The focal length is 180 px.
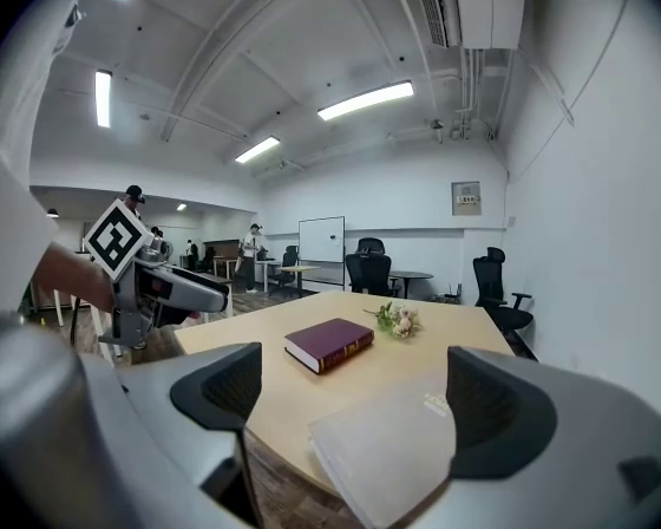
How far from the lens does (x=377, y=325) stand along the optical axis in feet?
2.145

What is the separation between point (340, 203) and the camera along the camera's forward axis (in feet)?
11.562

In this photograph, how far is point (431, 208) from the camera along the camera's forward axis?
2545 mm

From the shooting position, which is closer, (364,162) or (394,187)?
(394,187)

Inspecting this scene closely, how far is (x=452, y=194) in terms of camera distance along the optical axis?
7.620ft

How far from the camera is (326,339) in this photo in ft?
1.524

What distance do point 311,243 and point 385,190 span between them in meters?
1.870

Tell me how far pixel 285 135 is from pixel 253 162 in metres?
1.598

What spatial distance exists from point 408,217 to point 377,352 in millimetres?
2799

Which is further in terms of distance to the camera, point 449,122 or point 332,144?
point 332,144

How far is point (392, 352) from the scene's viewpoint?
0.460 meters

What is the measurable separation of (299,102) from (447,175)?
2667 millimetres

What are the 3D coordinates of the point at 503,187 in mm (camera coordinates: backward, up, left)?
(-1831, 1183, -2589)

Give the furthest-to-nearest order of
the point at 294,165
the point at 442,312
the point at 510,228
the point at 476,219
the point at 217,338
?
the point at 294,165 → the point at 476,219 → the point at 510,228 → the point at 442,312 → the point at 217,338

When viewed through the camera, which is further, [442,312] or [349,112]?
[349,112]

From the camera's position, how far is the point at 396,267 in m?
3.035

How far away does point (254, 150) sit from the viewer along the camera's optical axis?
109.17 inches

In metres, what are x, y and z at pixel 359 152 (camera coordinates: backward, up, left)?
(-3.206, 2.264, -0.547)

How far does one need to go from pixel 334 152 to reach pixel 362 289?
3.011m

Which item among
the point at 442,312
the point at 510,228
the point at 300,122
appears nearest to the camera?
the point at 442,312

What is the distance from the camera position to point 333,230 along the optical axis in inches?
136.63

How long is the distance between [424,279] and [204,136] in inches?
206.46

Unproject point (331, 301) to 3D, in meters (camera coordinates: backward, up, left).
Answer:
(-0.998, -0.211, -0.002)
